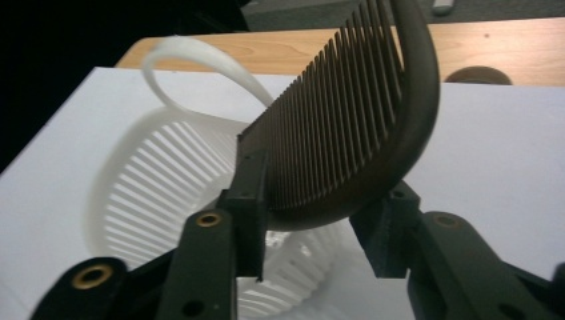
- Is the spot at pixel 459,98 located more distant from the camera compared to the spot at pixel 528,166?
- Yes
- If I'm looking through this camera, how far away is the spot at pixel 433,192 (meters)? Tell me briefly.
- Approximately 0.190m.
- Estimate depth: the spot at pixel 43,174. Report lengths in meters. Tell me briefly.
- Looks like 0.372m.
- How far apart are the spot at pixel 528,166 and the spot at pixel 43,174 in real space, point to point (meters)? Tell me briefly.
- Roughly 0.501m.
